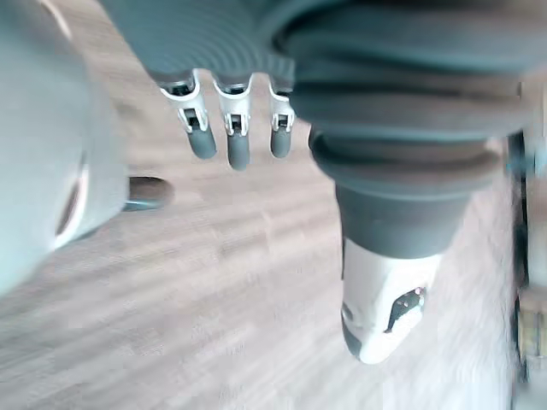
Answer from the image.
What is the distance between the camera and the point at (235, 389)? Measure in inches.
around 27.3 in
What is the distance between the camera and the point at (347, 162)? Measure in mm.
around 71 mm
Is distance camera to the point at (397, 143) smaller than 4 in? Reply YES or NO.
YES
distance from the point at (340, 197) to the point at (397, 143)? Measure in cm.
around 6.7 cm
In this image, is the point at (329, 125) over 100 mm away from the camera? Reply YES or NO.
NO
